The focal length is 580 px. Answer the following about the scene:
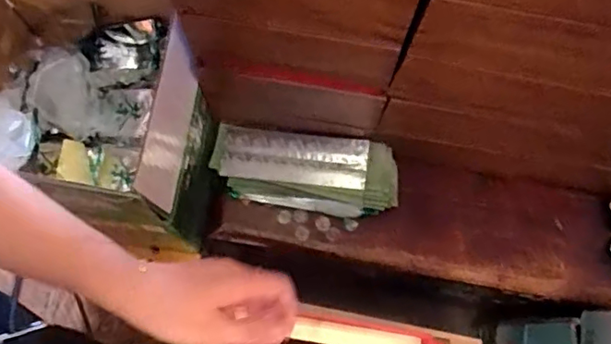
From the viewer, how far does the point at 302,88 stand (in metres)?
0.739

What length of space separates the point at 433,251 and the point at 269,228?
0.261 m

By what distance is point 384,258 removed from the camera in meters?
0.915

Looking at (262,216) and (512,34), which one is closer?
(512,34)

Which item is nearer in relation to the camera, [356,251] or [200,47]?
[200,47]

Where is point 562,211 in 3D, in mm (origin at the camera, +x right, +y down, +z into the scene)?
(422, 64, 950)

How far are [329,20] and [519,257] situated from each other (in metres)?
0.512

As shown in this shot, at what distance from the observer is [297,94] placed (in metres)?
0.759

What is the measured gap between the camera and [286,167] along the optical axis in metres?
0.871

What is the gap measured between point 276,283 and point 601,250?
0.738m

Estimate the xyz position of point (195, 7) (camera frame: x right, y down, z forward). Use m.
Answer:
(-0.118, -0.175, 0.618)

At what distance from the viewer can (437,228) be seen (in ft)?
2.927

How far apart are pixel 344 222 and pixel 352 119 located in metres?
0.189

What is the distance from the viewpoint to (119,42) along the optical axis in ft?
2.701

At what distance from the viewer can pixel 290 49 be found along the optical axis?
654mm

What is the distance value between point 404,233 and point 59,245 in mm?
611

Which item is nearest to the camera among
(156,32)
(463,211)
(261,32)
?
(261,32)

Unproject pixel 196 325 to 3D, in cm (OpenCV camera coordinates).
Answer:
(-7.5, 10.5, 39.7)

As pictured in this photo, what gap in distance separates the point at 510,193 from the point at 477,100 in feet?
0.832

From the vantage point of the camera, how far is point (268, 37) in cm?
63.7

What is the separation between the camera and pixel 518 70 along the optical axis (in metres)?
0.616

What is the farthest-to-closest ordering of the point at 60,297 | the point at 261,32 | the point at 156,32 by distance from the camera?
the point at 60,297
the point at 156,32
the point at 261,32

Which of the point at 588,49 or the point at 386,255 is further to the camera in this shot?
the point at 386,255
